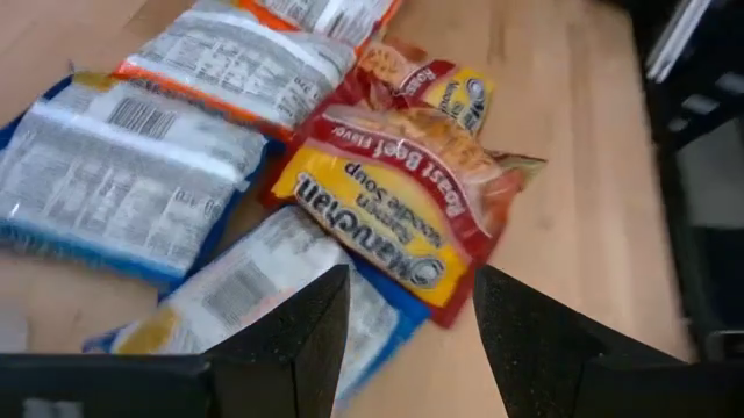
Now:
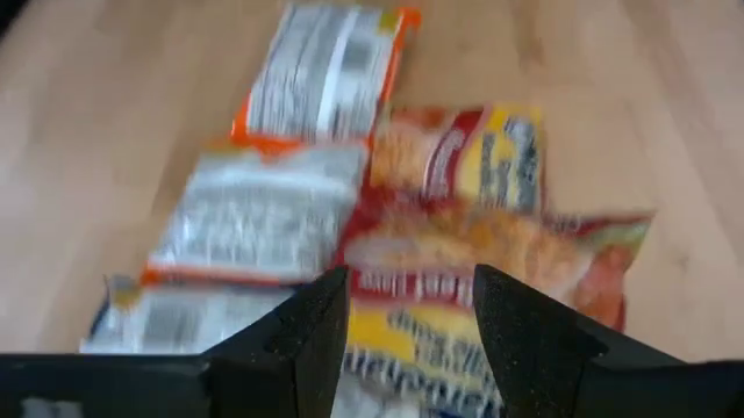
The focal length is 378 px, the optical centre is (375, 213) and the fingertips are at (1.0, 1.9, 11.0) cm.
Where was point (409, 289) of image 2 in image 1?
[371, 146]
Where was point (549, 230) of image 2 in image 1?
[481, 144]
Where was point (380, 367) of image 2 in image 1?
[326, 202]
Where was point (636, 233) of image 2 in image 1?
[533, 166]
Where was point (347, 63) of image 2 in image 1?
out of view
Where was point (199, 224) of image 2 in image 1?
[192, 46]
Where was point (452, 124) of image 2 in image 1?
[430, 64]
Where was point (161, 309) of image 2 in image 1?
[132, 101]
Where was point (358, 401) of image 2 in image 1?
[295, 227]
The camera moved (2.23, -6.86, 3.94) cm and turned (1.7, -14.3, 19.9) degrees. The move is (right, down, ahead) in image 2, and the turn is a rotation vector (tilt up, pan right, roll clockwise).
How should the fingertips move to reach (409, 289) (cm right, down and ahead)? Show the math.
Same point in image 1: (371, 146)
Lens distortion: small
With the camera's turn undone = (371, 146) rotated by (-1.7, 14.3, -19.9) degrees = (444, 145)
Shift in y = 145 - 289 = -144 px
Pixels from centre = 145 - 213 = -68 px
Depth = (focal length × move down - pixels from centre × move ahead) / shift = (378 × (-6.86) - (-68) × 3.94) / (-144) = (-2593.08 - (-267.92)) / (-144) = -2325.16 / (-144) = 16.1 cm
Right of the camera = (x - centre x) × depth / focal length = (409 - 375) × 16.1 / 378 = 1.4 cm
Down from the camera = (y - centre y) × depth / focal length = (289 - 213) × 16.1 / 378 = 3.2 cm
From the fingertips = (right, down, depth) - fingertips = (1.4, 3.2, 16.1) - (1.0, 1.9, 11.0) = (0.4, 1.3, 5.1) cm
Would closing now pinch that exact spot? no
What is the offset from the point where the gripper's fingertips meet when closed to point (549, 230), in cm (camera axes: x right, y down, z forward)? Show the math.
Same point in image 1: (481, 144)
Lens distortion: small
With the camera's turn undone = (481, 144) rotated by (-1.7, 14.3, -19.9) degrees = (557, 97)
Shift in y = 97 - 230 = -133 px
Pixels from centre = 97 - 213 = -116 px
Depth = (focal length × move down - pixels from centre × move ahead) / shift = (378 × (-6.86) - (-116) × 3.94) / (-133) = (-2593.08 - (-457.04)) / (-133) = -2136.04 / (-133) = 16.1 cm
Right of the camera = (x - centre x) × depth / focal length = (549 - 375) × 16.1 / 378 = 7.4 cm
Down from the camera = (y - centre y) × depth / focal length = (230 - 213) × 16.1 / 378 = 0.7 cm
From the fingertips = (right, down, depth) - fingertips = (7.4, 0.7, 16.1) - (1.0, 1.9, 11.0) = (6.4, -1.2, 5.1) cm
Would closing now pinch that exact spot? no
